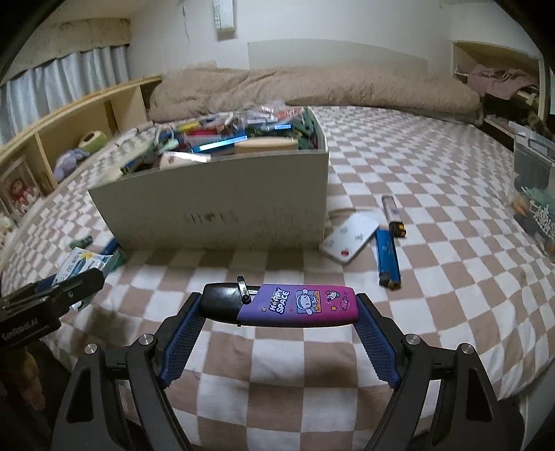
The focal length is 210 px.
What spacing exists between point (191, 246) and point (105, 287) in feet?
0.445

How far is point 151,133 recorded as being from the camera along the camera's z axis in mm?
770

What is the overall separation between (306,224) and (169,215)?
15.2 cm

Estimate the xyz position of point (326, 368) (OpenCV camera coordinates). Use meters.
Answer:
(0.035, 0.096, 0.134)

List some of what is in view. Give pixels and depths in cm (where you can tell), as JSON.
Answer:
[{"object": "blue lighter", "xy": [387, 257], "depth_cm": 20.2}, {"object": "dark lighter", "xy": [394, 215], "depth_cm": 25.0}, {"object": "shoe box", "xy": [222, 205], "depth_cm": 20.7}, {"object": "clear bin", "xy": [534, 194]}, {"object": "white remote", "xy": [349, 238], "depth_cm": 23.5}]

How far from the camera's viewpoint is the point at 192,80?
832 millimetres

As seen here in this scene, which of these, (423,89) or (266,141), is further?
(423,89)

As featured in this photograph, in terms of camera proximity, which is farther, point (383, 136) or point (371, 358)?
point (383, 136)

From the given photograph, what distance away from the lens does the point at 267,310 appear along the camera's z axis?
10.0cm

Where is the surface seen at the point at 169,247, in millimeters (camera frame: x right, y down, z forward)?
(-146, 11, 257)

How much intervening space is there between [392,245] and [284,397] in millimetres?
186

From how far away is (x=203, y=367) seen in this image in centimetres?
14.0

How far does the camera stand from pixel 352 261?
0.215m

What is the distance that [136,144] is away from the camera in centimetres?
67.6

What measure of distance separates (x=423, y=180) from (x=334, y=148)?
8.59 inches

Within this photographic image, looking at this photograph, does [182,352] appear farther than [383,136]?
No

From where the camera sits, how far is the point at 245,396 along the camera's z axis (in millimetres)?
123

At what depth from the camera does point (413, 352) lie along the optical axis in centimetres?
6.1
